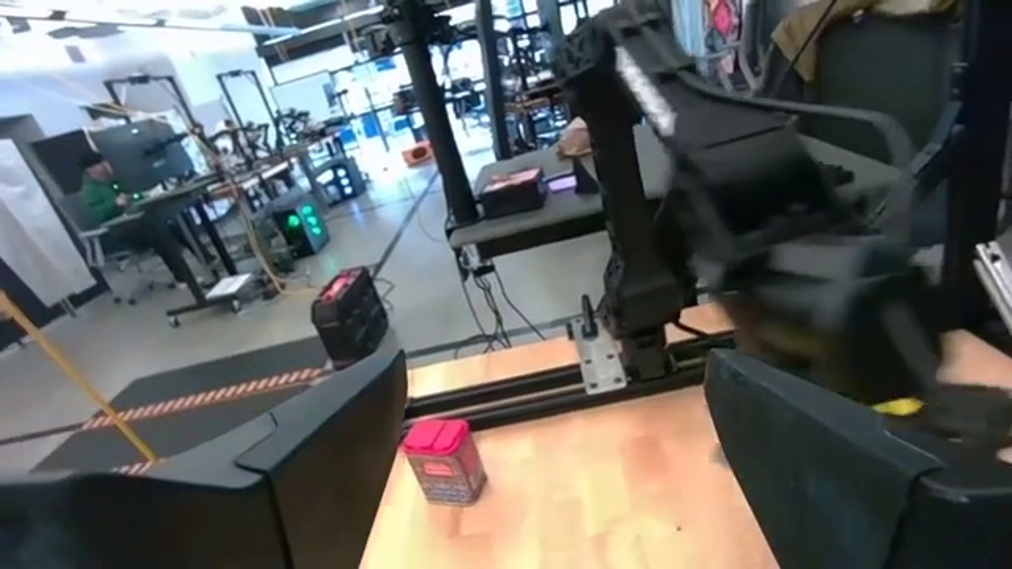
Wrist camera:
Input: Width of the red container at (x=440, y=449) please. Use a full sentence.
Output: Edge to edge, the red container at (x=440, y=449) spans 6.9 cm.
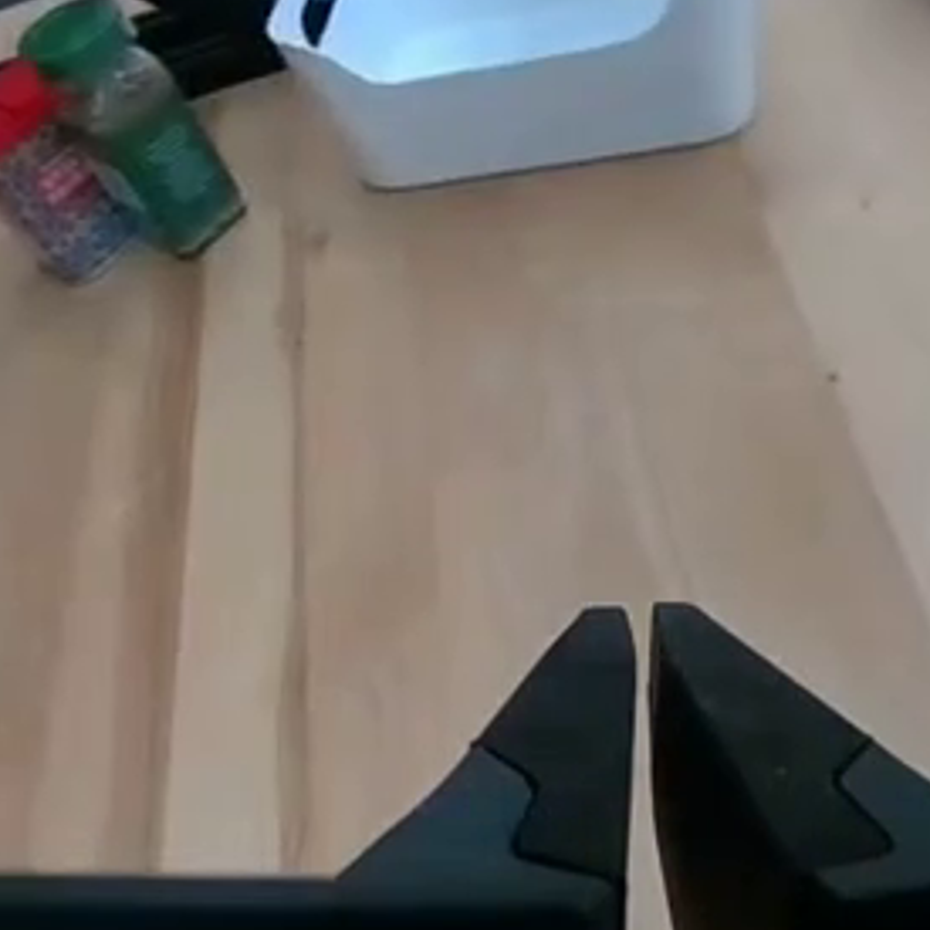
Input: Width of the green jar at (x=130, y=116) please. Use a full sentence.
Output: Edge to edge, the green jar at (x=130, y=116) spans 4.5 cm.
